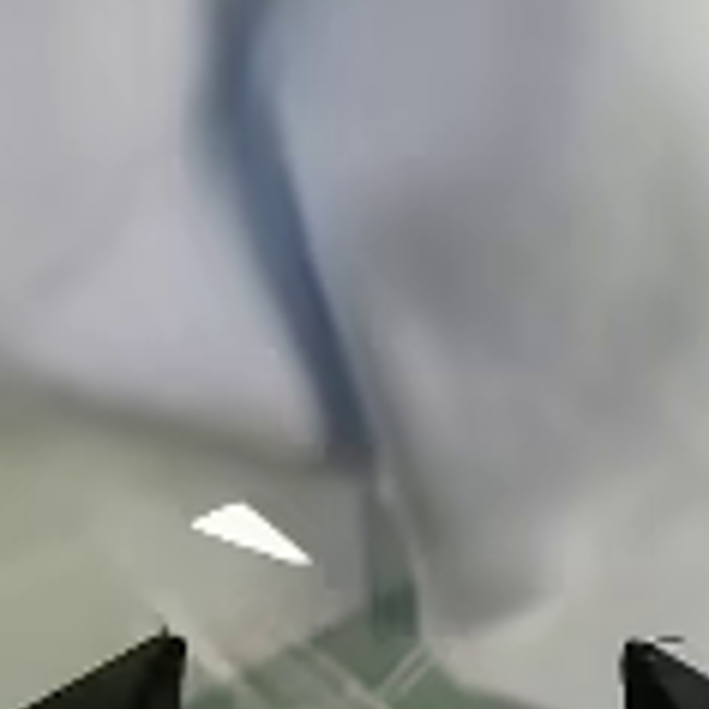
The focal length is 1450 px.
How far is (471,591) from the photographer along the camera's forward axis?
273mm

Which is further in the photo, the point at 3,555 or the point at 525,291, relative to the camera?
the point at 525,291

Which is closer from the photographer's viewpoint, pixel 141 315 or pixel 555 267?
pixel 141 315

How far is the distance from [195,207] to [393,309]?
4.3 cm

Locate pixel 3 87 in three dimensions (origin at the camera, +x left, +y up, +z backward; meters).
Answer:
(0.044, 0.033, -0.187)

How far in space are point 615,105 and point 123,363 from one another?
0.328ft

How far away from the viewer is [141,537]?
0.222 m

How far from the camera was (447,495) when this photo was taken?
26.0cm

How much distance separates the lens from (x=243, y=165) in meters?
0.212

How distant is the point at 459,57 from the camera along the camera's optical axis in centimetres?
22.9

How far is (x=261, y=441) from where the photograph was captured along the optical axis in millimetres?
231

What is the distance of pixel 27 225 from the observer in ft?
0.638

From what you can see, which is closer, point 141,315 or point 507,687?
point 141,315

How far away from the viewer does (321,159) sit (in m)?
0.220

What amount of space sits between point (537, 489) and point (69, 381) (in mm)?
105

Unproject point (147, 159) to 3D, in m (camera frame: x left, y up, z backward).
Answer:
(0.028, 0.027, -0.202)

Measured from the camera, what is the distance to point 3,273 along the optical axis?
7.66 inches

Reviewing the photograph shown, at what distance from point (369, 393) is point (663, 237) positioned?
0.230 ft

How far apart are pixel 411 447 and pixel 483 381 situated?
0.018 meters

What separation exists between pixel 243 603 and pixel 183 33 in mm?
94

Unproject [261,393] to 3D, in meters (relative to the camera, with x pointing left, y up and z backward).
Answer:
(0.015, -0.006, -0.228)
